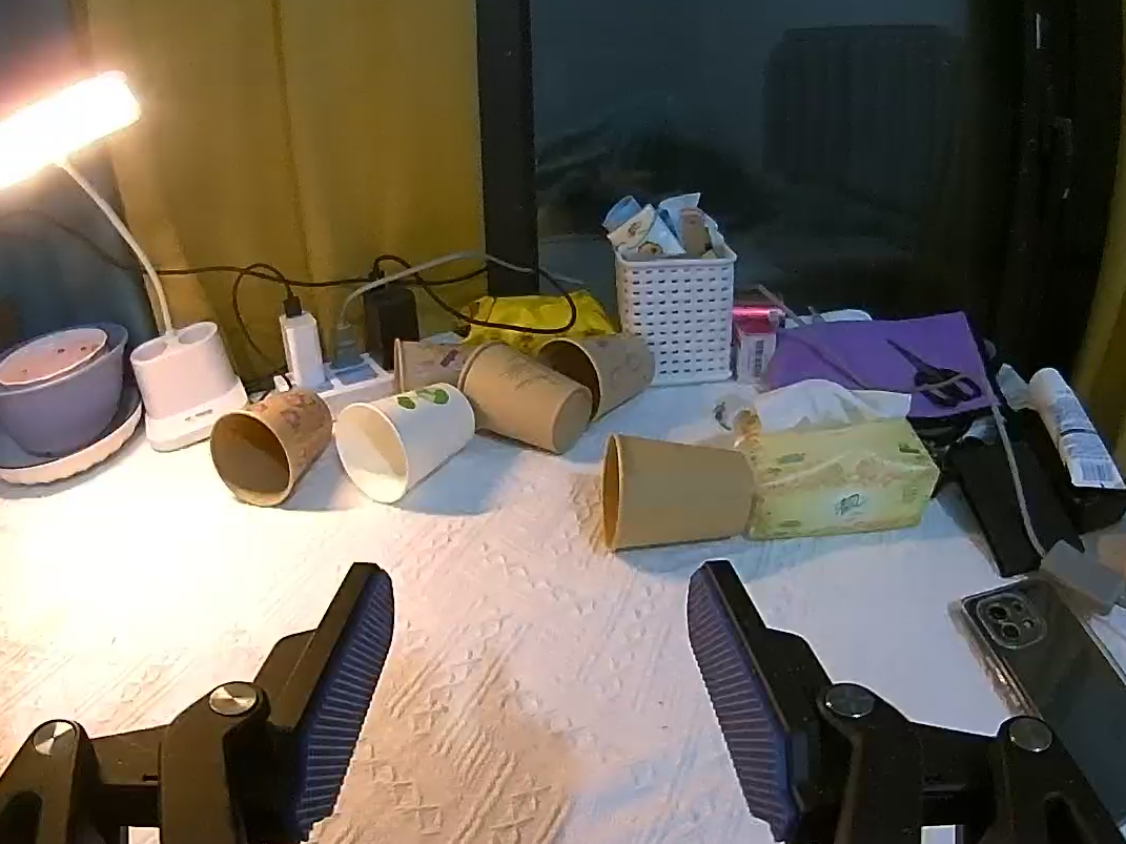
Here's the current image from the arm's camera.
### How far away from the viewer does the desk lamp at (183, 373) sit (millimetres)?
The desk lamp at (183, 373) sits about 512 millimetres away.

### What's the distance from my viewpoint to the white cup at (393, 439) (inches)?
About 16.2 inches from the camera.

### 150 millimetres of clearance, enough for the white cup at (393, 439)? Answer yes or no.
Yes

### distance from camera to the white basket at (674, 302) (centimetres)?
That's 53.0 centimetres.

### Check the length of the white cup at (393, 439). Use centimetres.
9.7 centimetres, roughly.

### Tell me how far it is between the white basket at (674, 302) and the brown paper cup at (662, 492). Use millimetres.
It comes to 232 millimetres.

